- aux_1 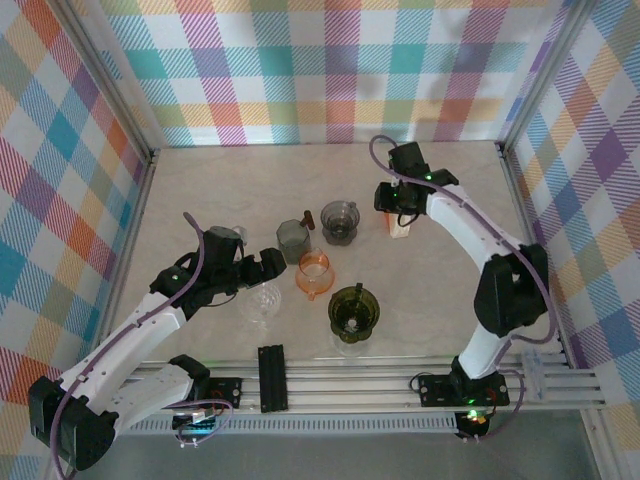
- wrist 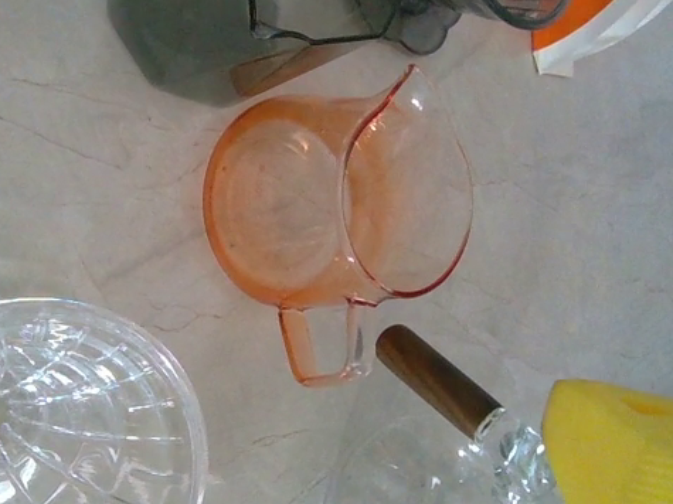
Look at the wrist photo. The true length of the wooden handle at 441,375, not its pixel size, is 6.3 centimeters.
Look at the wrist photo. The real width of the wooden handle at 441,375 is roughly 2.1 centimeters.
